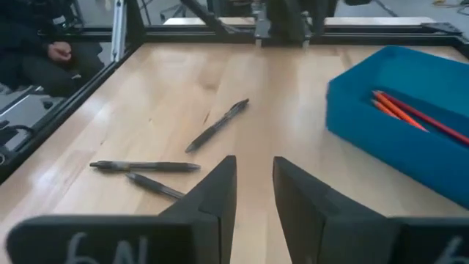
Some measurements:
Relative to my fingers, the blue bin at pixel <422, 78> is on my right.
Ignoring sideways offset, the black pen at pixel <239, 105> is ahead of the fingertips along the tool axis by 27.5 cm.
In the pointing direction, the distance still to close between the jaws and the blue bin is 27.2 cm.
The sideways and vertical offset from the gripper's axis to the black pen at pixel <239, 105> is 0.1 cm to the left and 4.1 cm down.
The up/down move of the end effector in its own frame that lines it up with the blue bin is 0.4 cm up.
